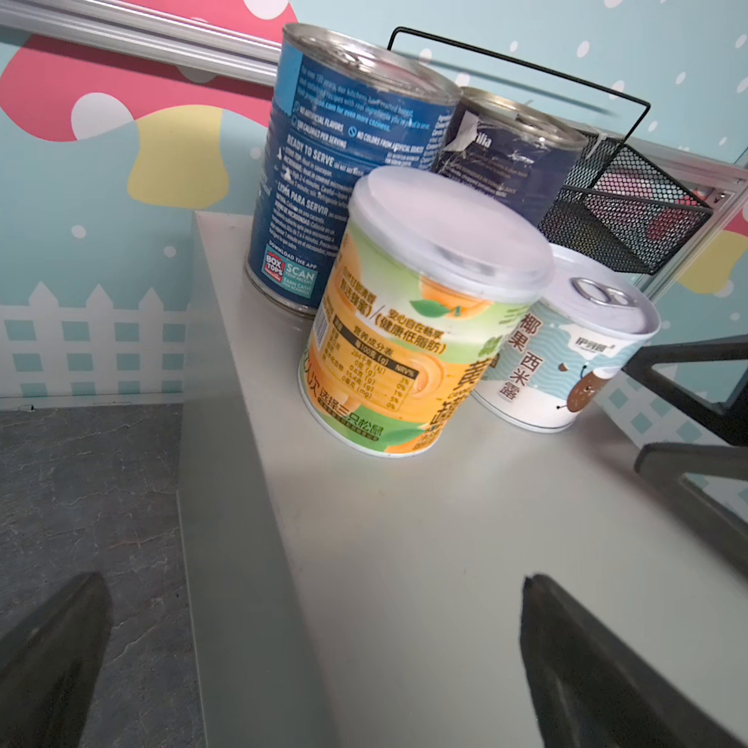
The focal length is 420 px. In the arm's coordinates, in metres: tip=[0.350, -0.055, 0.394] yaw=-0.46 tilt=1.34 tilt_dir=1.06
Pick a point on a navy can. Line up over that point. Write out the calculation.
Navy can: at (363, 107)
Spot straight below the gripper: (277, 659)
Offset right in the picture ~ 0.007 m
Offset up in the picture ~ 0.150 m
Picture right, in the arm's axes = (cos(yaw), sin(yaw)) = (cos(-0.46), sin(-0.46)) = (0.896, -0.444)
Picture up, in the arm's axes = (-sin(yaw), cos(yaw)) = (0.444, 0.896)
Move = offset right * picture right + offset up * picture up = 0.007 * (0.896, -0.444) + 0.150 * (0.444, 0.896) = (0.073, 0.131) m
New position = tip + move = (0.350, -0.055) + (0.073, 0.131) = (0.423, 0.076) m
Distance to move = sqrt(0.073**2 + 0.131**2) = 0.150 m
Lined up before the move (within 0.02 m)? 0.150 >= 0.02, so no
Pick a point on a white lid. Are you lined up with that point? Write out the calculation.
White lid: at (455, 235)
Spot straight below the gripper: (277, 659)
Offset right in the picture ~ 0.037 m
Offset up in the picture ~ 0.088 m
Picture right, in the arm's axes = (cos(yaw), sin(yaw)) = (cos(-0.46), sin(-0.46)) = (0.896, -0.444)
Picture up, in the arm's axes = (-sin(yaw), cos(yaw)) = (0.444, 0.896)
Move = offset right * picture right + offset up * picture up = 0.037 * (0.896, -0.444) + 0.088 * (0.444, 0.896) = (0.072, 0.062) m
New position = tip + move = (0.350, -0.055) + (0.072, 0.062) = (0.422, 0.007) m
Distance to move = sqrt(0.072**2 + 0.062**2) = 0.095 m
Lined up (within 0.02 m)? 0.095 >= 0.02, so no
